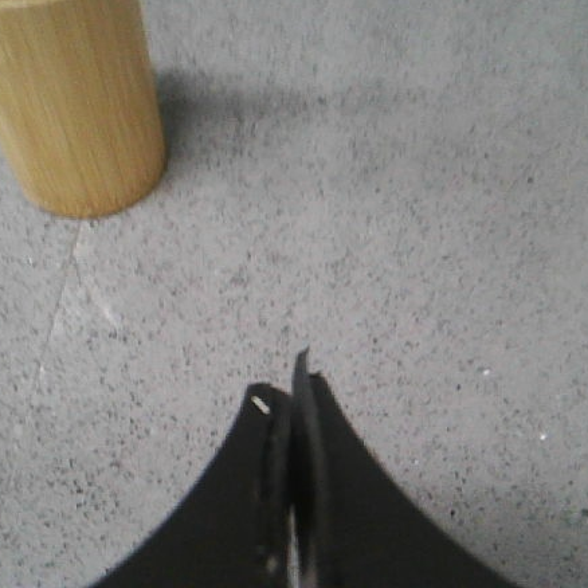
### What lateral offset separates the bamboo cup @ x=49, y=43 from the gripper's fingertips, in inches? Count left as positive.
3.6

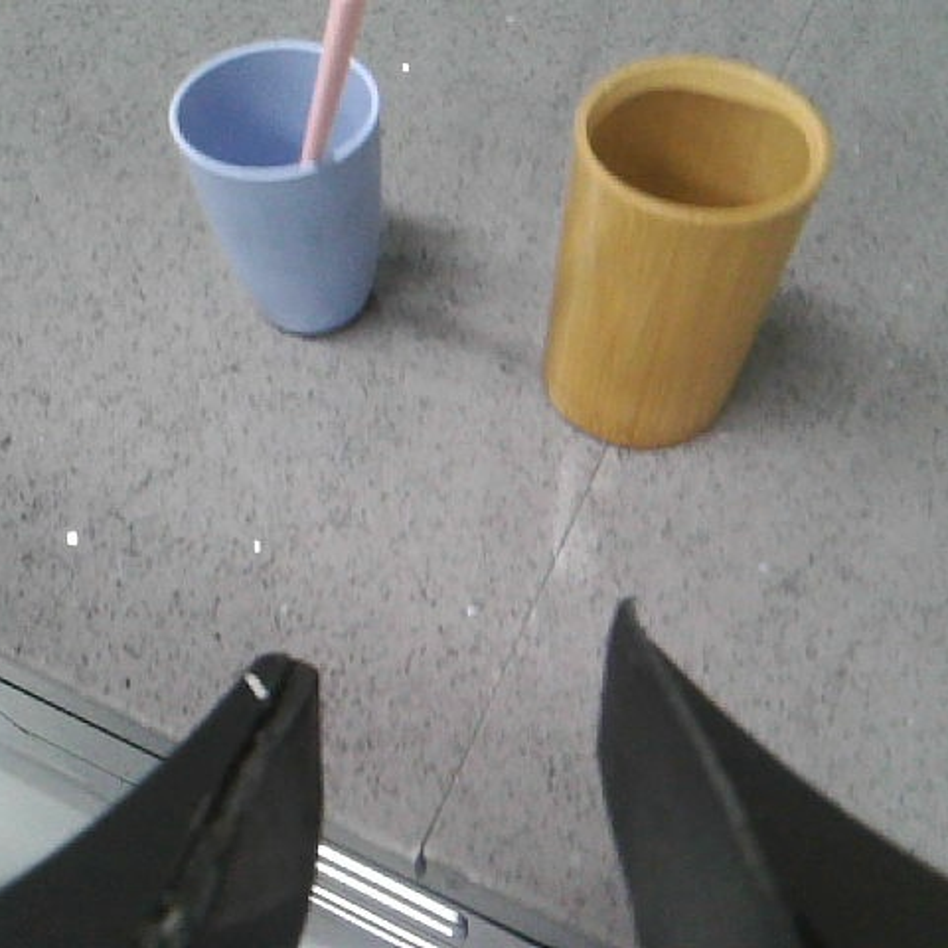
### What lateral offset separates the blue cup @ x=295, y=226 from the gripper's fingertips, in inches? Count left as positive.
2.3

